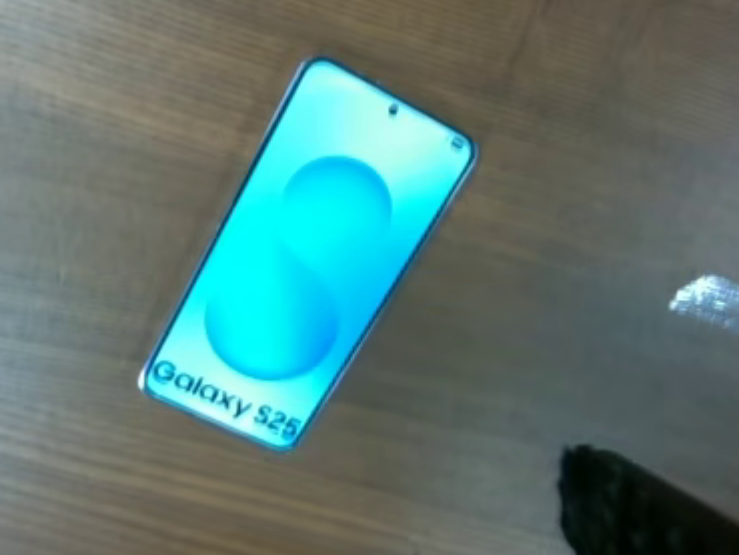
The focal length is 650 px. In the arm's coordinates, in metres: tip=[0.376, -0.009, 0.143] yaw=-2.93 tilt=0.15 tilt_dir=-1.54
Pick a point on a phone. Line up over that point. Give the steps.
Phone: pixel (307, 253)
Going straight down, the gripper lands at: (268, 216)
Error right in the image: about 0.015 m
Error up in the image: about -0.015 m
Image right, in the arm's axes = (cos(yaw), sin(yaw)) = (cos(-2.93), sin(-2.93)) = (-0.978, -0.210)
Image up, in the arm's axes = (-sin(yaw), cos(yaw)) = (0.210, -0.978)
Move = error right * image right + error up * image up = 0.015 * (-0.978, -0.210) + (-0.015) * (0.210, -0.978) = (-0.018, 0.012) m
Goal = tip + move = (0.376, -0.009) + (-0.018, 0.012) = (0.358, 0.003) m
Length of the move = sqrt((-0.018)^2 + 0.012^2) = 0.022 m
Lined up before moving (within 0.02 m)? 0.022 >= 0.02, so no
